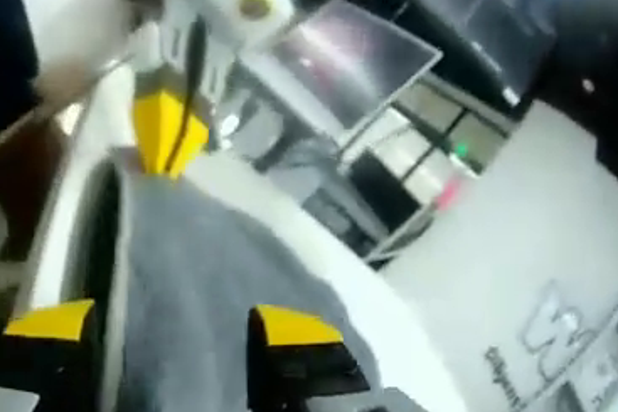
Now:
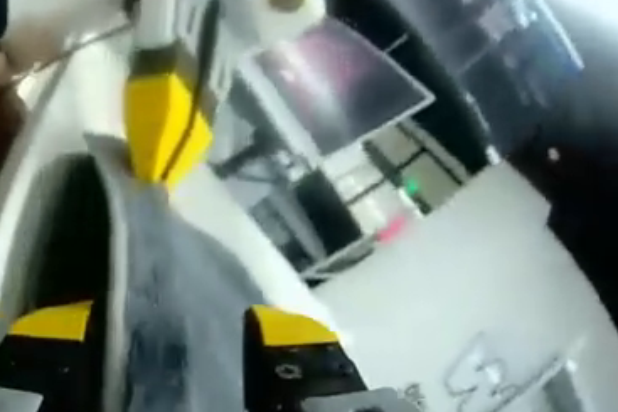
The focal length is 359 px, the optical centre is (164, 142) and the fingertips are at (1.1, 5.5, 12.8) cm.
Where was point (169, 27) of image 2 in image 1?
[156, 54]
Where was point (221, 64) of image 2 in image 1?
[212, 71]
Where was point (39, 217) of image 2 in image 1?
[85, 224]
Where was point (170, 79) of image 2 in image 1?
[161, 96]
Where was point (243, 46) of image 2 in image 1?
[231, 52]
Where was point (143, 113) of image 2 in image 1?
[146, 127]
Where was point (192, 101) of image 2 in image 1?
[184, 109]
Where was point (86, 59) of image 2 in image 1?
[112, 82]
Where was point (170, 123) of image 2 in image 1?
[165, 132]
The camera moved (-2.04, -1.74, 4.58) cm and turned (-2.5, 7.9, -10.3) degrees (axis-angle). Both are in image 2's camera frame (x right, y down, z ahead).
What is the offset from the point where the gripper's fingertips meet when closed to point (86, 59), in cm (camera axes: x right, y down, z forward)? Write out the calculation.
In image 1: (112, 82)
Lens distortion: too large to triangulate
Depth by eye ≈ 33.0 cm
Right of the camera ≈ -7.4 cm
Down from the camera ≈ -7.9 cm
From the fingertips = (right, down, depth) - fingertips = (-7.4, -7.9, 33.0) - (1.1, 5.5, 12.8) = (-8.5, -13.4, 20.2) cm
If I closed now, would that point be between the fingertips? no
